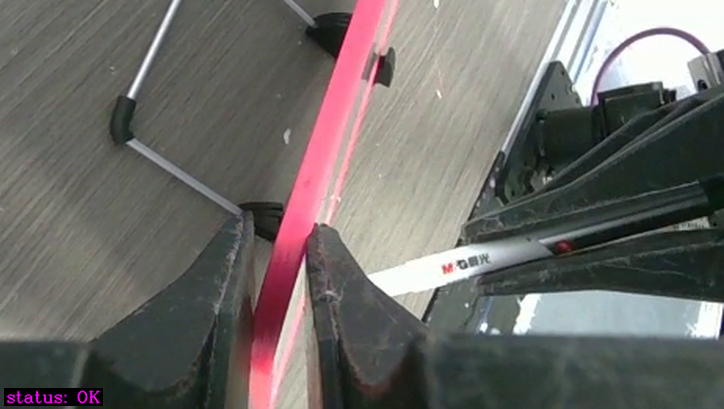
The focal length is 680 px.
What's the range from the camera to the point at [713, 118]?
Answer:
17.1 centimetres
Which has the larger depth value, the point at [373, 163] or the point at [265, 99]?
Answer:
the point at [373, 163]
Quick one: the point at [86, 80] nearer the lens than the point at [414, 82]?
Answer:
yes
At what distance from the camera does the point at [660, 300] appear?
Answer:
91.4 centimetres
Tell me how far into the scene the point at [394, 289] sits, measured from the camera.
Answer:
22.1 centimetres
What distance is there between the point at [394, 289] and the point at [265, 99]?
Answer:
24.6 centimetres
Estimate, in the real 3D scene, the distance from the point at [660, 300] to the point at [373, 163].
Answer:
56.3 centimetres
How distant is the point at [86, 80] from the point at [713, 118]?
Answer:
28.8 centimetres
